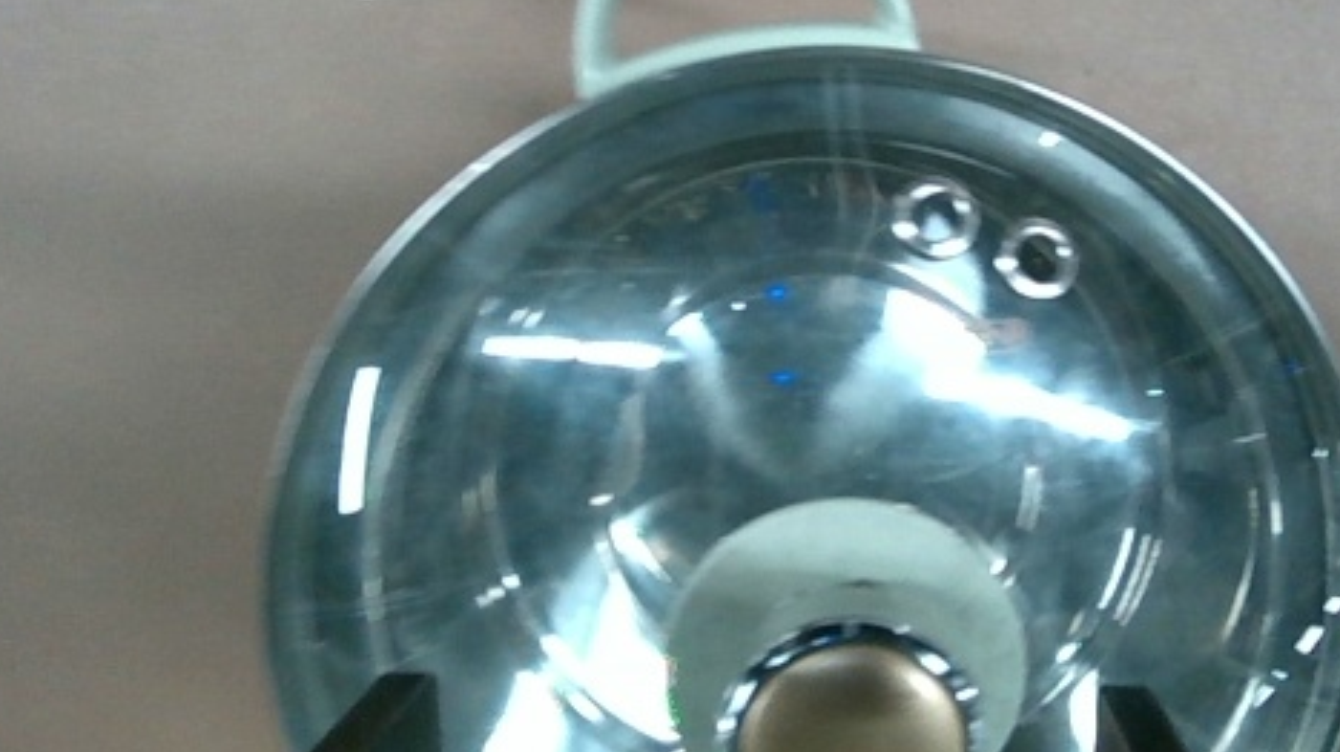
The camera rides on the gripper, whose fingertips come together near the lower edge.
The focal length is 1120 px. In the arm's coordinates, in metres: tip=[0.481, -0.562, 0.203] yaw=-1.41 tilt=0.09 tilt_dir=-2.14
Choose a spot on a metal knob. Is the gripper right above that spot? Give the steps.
Metal knob: pixel (845, 747)
Where the gripper would land: (767, 684)
Error right in the image ≈ 0.013 m
Error up in the image ≈ -0.012 m
Image right, in the arm's axes = (cos(yaw), sin(yaw)) = (cos(-1.41), sin(-1.41)) = (0.160, -0.987)
Image up, in the arm's axes = (-sin(yaw), cos(yaw)) = (0.987, 0.160)
Move = error right × image right + error up × image up = 0.013 × (0.160, -0.987) + (-0.012) × (0.987, 0.160) = (-0.010, -0.015) m
Target = tip + move = (0.481, -0.562) + (-0.010, -0.015) = (0.471, -0.577) m
Length of the move = √((-0.010)² + (-0.015)²) = 0.018 m
Lined up (within 0.02 m)? 0.018 < 0.02, so yes
